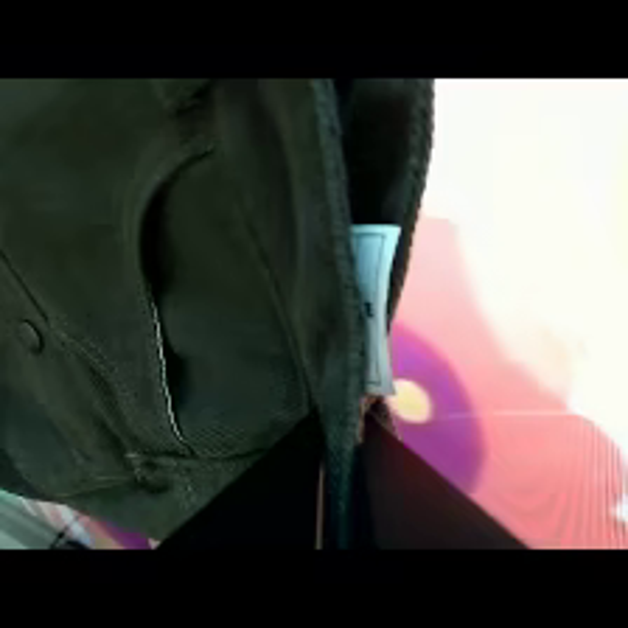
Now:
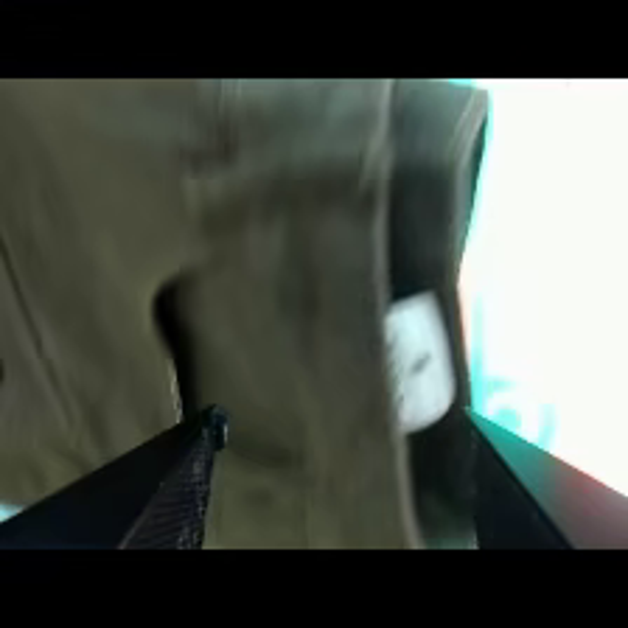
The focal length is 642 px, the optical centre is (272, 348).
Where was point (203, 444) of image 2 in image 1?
on the gripper
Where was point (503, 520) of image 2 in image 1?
on the gripper
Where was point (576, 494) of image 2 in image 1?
on the gripper
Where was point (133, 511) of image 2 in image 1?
on the gripper
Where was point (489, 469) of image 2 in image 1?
on the gripper
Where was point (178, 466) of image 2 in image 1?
on the gripper
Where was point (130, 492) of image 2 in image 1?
on the gripper
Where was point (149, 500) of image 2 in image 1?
on the gripper
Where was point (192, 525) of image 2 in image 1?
on the gripper
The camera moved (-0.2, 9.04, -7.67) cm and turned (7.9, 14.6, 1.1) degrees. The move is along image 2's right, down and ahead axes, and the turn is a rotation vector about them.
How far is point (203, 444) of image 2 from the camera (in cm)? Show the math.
In image 1: it moves with the camera, so can't triangulate
Estimated depth ≈ 14.7 cm
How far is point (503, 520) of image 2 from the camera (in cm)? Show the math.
In image 1: it moves with the camera, so can't triangulate
Estimated depth ≈ 13.5 cm
